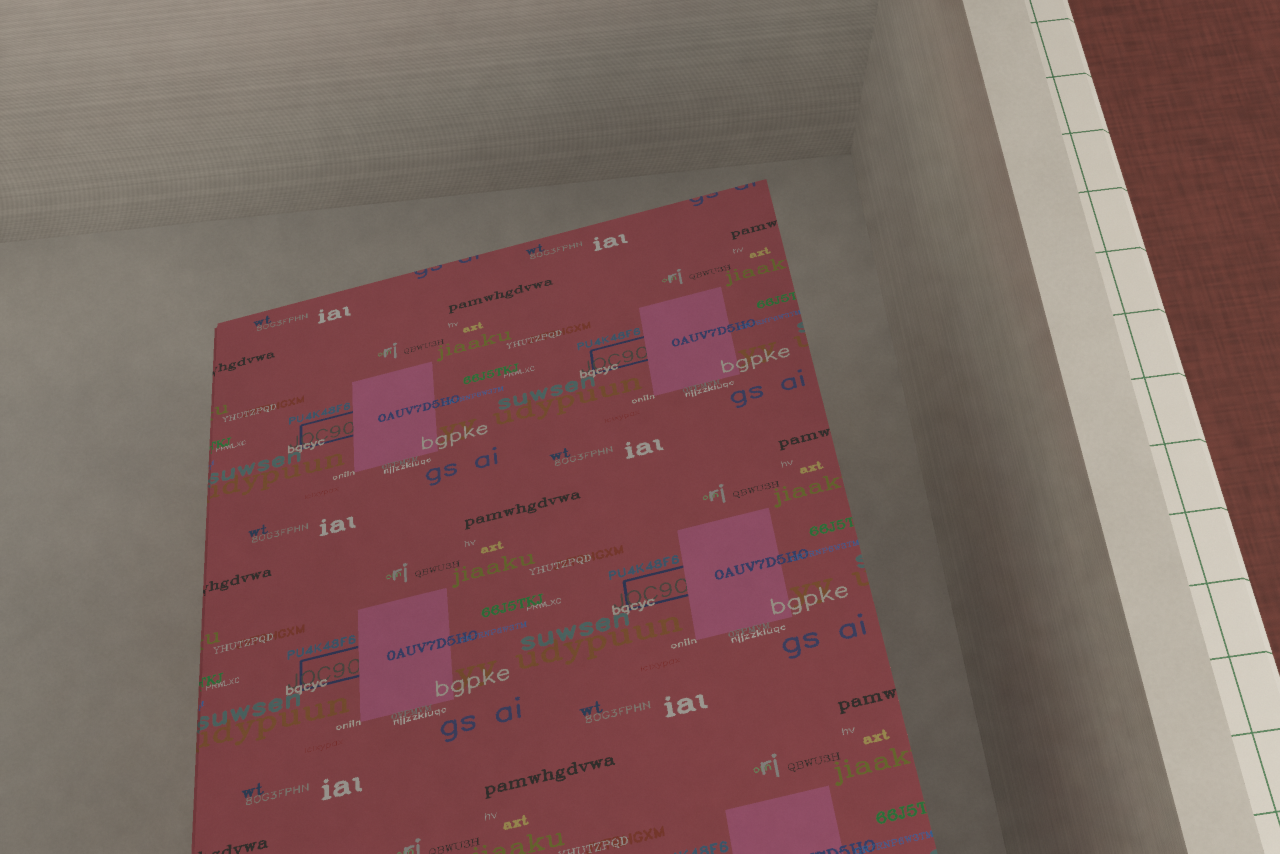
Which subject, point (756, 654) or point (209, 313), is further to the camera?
point (209, 313)

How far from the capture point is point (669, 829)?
325 mm

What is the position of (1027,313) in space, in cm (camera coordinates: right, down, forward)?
(6.9, -2.0, 36.9)

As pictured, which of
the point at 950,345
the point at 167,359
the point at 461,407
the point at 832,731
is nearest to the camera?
the point at 832,731

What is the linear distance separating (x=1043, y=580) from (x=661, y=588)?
73 mm

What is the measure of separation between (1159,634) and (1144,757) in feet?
0.065

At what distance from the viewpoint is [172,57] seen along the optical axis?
0.446 meters

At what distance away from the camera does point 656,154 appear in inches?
19.81

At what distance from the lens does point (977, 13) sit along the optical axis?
0.388 meters

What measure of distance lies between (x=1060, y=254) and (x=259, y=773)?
0.543 feet

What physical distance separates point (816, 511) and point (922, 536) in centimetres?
10.9

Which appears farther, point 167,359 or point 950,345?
point 167,359

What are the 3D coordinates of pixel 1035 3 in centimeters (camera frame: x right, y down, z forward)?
(10.4, -11.1, 54.1)

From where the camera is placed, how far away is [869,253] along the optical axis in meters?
0.501

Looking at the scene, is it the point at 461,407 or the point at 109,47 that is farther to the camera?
the point at 109,47

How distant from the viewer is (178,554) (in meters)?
0.461

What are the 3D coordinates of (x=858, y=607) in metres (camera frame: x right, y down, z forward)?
(0.037, 0.030, 0.346)

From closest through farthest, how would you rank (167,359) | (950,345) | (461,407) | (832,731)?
(832,731)
(461,407)
(950,345)
(167,359)

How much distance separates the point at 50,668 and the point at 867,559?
18.1cm

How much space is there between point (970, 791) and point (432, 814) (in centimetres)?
14.6

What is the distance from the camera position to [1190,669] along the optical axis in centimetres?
32.7

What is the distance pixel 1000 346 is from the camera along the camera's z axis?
39.0 cm

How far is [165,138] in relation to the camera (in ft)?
1.545
